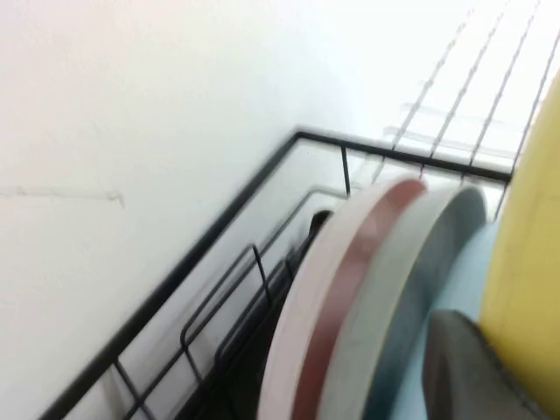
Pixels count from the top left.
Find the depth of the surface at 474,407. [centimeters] ~7.8 centimeters
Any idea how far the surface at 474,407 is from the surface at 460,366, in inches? ~0.5 inches
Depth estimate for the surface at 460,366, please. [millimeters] ~89 millimeters
